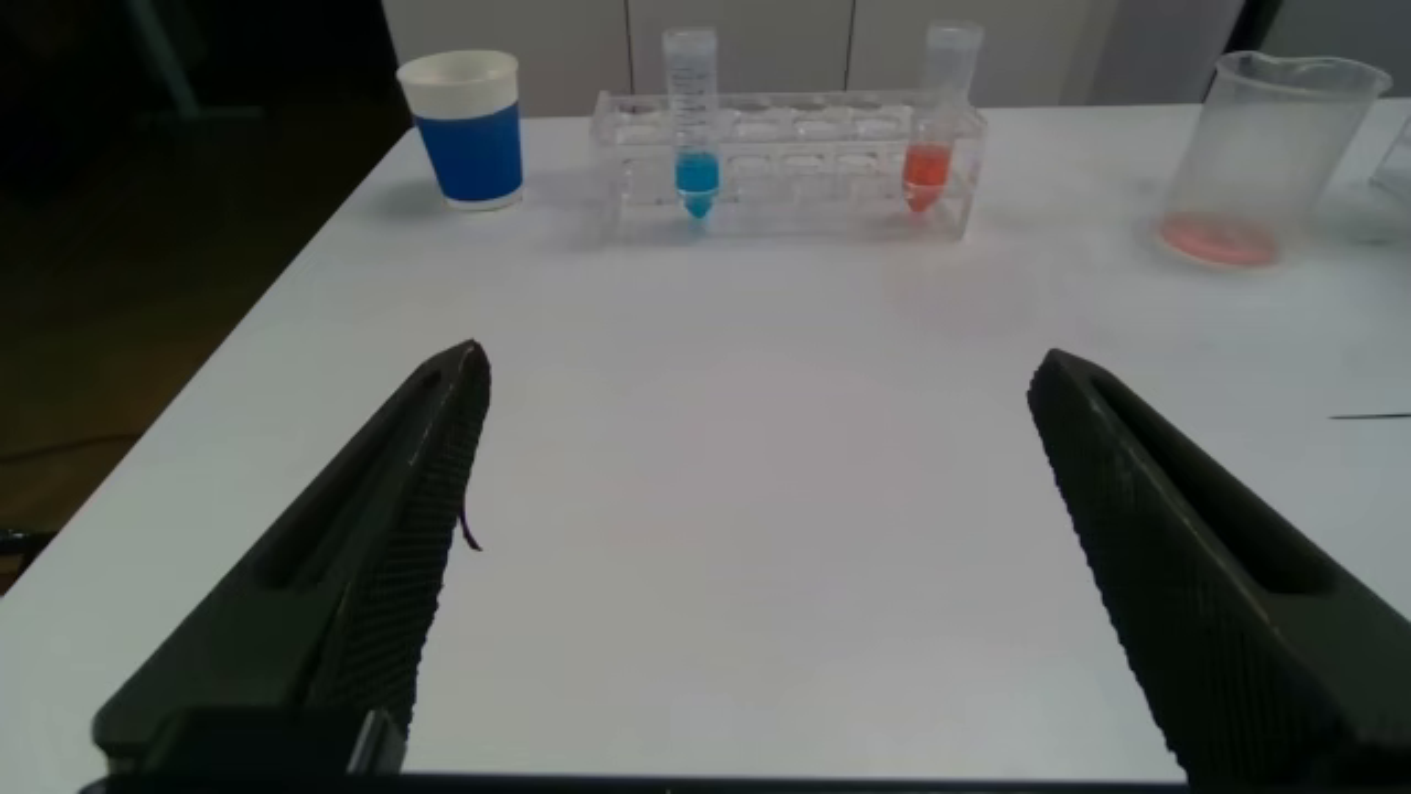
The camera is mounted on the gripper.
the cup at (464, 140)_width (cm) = 6
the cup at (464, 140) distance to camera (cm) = 47
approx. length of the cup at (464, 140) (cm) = 11
